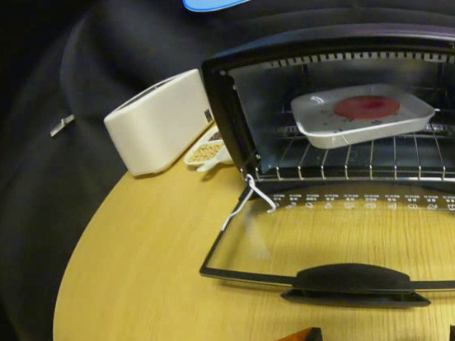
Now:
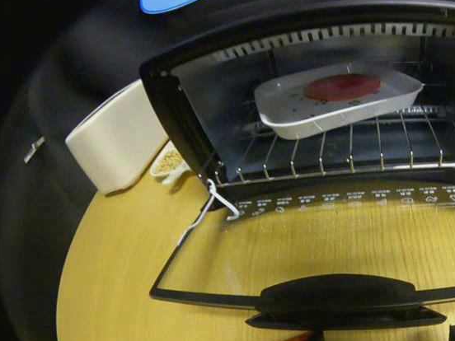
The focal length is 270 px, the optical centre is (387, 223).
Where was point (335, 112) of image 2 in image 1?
[360, 129]
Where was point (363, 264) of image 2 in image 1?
[373, 255]
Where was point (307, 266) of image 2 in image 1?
[325, 253]
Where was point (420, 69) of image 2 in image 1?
[435, 94]
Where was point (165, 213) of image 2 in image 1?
[195, 200]
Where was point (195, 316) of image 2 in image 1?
[217, 290]
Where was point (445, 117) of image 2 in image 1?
[451, 135]
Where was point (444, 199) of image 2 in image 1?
[443, 208]
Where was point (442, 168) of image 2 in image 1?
[444, 181]
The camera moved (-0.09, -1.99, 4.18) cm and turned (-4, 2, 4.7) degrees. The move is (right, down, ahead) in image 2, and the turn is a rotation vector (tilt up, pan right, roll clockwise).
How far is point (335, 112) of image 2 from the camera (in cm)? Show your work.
Same point in image 1: (360, 129)
Lens distortion: too large to triangulate
Estimated depth: about 20.0 cm
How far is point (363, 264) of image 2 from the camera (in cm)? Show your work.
Same point in image 1: (373, 255)
Lens distortion: too large to triangulate
Estimated depth: about 21.5 cm
